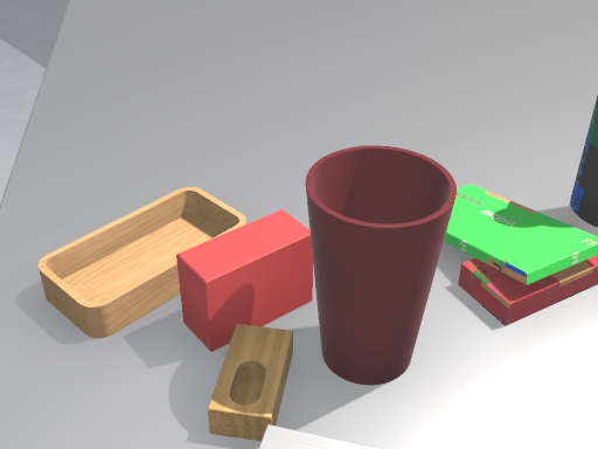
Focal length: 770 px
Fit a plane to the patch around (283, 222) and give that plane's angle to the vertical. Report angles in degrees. 90
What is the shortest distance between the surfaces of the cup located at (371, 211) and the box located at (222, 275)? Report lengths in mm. 21
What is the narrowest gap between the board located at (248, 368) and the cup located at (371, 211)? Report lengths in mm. 15
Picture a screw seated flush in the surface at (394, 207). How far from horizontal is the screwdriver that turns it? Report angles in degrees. 6
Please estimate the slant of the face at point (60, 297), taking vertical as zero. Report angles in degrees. 0
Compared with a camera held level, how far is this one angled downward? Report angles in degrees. 36
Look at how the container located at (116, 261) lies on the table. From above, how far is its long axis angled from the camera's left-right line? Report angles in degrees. 46
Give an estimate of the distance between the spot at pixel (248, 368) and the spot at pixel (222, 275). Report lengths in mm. 52
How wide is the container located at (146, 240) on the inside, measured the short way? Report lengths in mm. 55
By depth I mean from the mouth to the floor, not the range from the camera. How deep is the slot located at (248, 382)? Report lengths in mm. 14
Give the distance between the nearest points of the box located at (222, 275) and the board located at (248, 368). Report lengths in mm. 5
